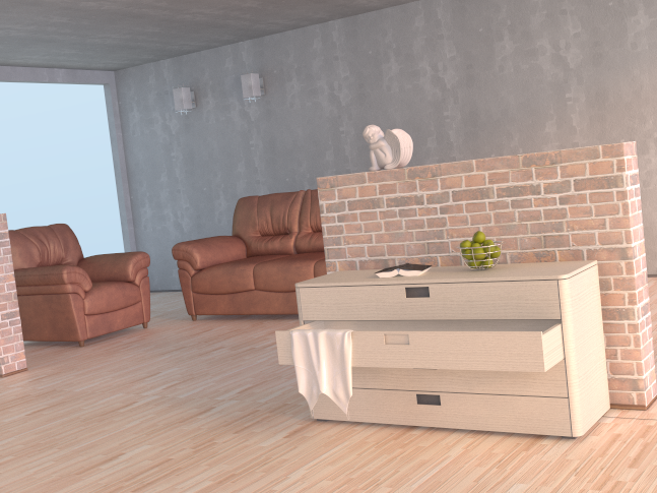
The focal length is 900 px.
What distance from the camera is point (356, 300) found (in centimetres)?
374

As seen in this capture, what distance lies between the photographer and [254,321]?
699cm

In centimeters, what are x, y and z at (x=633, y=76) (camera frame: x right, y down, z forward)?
(232, -129, 702)

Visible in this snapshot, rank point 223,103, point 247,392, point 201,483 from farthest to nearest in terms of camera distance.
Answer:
point 223,103 → point 247,392 → point 201,483

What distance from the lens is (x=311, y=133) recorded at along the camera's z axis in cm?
859

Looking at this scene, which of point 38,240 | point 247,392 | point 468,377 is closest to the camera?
point 468,377

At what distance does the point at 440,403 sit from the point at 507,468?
549 millimetres

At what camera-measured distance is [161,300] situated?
9054 mm

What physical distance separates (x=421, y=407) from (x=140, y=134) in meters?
6.81

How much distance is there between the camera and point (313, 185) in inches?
340

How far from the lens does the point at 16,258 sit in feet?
22.7

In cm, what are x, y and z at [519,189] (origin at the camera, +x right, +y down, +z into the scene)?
(79, -24, 379)

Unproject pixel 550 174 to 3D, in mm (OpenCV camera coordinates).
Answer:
(900, -293, 3717)

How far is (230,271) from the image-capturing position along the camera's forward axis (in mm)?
7071

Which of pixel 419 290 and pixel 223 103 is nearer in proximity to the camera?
pixel 419 290

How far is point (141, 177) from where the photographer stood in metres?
9.79

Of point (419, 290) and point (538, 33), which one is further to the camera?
point (538, 33)

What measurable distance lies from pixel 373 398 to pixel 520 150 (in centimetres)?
429

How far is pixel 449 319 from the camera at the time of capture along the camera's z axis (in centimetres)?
353

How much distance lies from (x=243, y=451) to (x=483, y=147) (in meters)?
4.73

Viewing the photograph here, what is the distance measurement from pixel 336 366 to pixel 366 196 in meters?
0.94

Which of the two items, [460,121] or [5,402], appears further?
[460,121]

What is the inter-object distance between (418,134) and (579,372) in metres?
4.89
